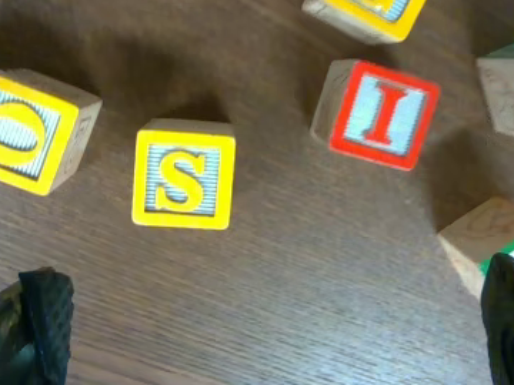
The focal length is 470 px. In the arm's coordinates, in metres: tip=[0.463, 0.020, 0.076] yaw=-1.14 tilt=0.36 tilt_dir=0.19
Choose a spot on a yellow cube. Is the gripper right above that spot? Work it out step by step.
Yellow cube: pixel (186, 149)
Going straight down, the gripper lands at: (238, 191)
Offset right in the picture ≈ -0.018 m
Offset up in the picture ≈ 0.023 m
Picture right, in the arm's axes = (cos(yaw), sin(yaw)) = (cos(-1.14), sin(-1.14)) = (0.418, -0.909)
Picture up, in the arm's axes = (-sin(yaw), cos(yaw)) = (0.909, 0.418)
Move = offset right × picture right + offset up × picture up = -0.018 × (0.418, -0.909) + 0.023 × (0.909, 0.418) = (0.013, 0.026) m
Target = tip + move = (0.463, 0.020) + (0.013, 0.026) = (0.476, 0.046) m
Length of the move = √(0.013² + 0.026²) = 0.029 m
Lined up (within 0.02 m)? 0.029 ≥ 0.02, so no
